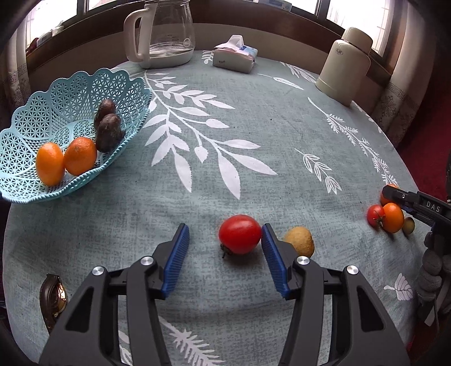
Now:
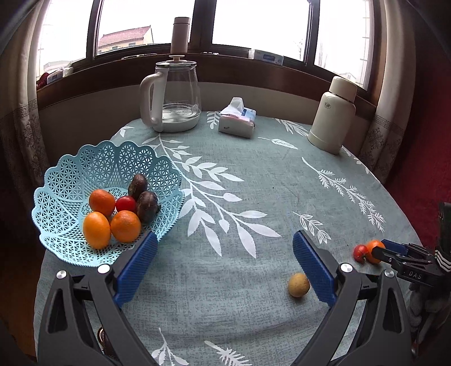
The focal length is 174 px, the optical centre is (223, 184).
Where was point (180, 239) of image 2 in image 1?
[141, 169]
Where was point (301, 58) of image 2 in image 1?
[312, 11]
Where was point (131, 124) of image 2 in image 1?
[118, 65]
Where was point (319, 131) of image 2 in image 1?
[329, 77]
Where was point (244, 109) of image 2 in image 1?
[244, 46]
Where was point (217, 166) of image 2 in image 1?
[204, 93]
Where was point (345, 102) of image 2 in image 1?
[359, 51]
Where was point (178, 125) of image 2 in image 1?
[167, 60]
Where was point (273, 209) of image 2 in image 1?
[269, 142]
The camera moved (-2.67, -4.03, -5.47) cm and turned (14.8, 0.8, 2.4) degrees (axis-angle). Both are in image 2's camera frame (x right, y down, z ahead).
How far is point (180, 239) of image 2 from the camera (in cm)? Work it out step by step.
Match in image 1: (141, 169)
Lens distortion: too large to triangulate
Depth by eye ≈ 20.6 cm
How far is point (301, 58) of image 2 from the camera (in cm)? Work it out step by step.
Match in image 1: (312, 11)
Lens distortion: too large to triangulate
Depth by eye ≈ 65.4 cm
